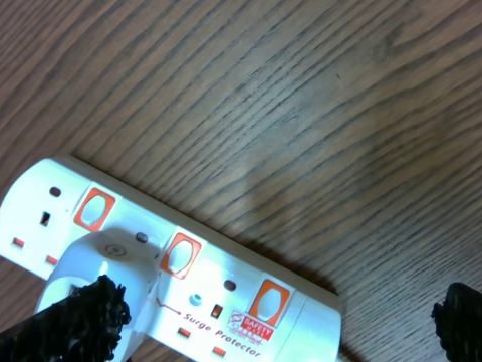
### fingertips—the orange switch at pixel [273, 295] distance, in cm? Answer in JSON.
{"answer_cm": 8.4}

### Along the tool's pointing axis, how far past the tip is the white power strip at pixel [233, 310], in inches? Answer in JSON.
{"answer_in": 2.2}

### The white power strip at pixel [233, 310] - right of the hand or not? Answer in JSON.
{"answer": false}

